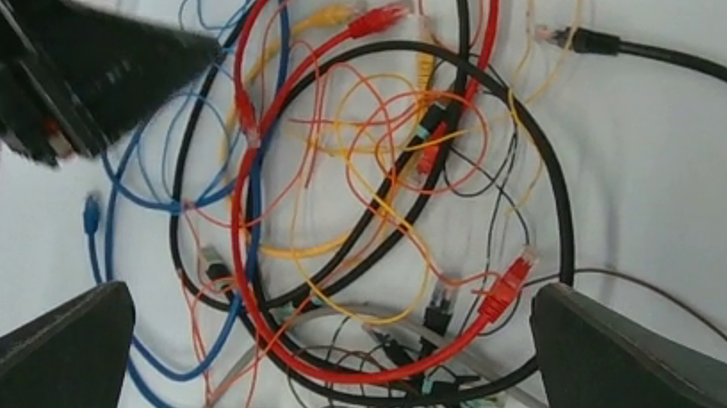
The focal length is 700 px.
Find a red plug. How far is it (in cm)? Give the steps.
Position in the image: (503, 294)
Endpoints: (486, 320), (532, 250)
Size in pixels = sqrt((532 - 486)^2 + (320 - 250)^2) = 84 px
Real size ≈ 4.2 cm
Distance = focal length * real size / size in pixels = 700 * 4.2 / 84 = 35.0 cm
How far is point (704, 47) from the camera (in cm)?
33.2
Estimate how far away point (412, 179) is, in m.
0.424
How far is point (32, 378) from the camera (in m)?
0.102
